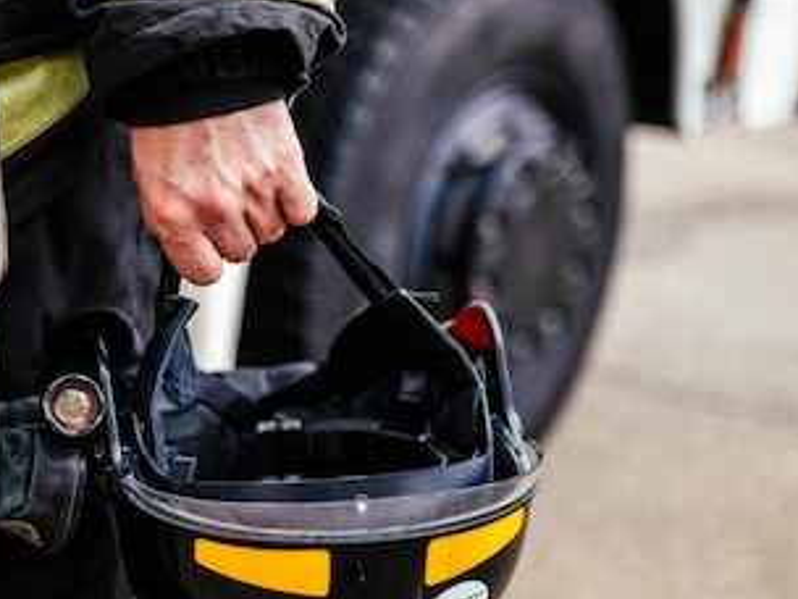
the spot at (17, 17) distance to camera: 1.31 meters
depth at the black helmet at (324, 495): 1.32 meters
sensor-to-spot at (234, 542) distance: 1.30 meters
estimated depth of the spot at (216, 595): 1.33 meters
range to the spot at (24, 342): 1.38 meters
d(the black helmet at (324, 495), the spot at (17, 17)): 0.31 meters
